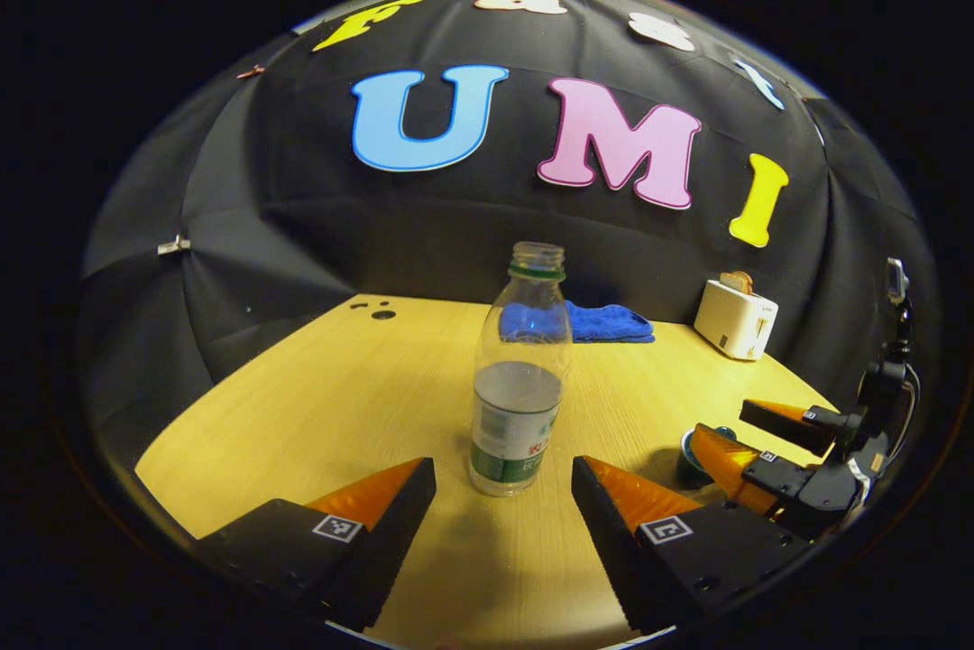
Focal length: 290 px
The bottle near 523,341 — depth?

15.9 centimeters

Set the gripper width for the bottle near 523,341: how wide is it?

5.6 centimeters

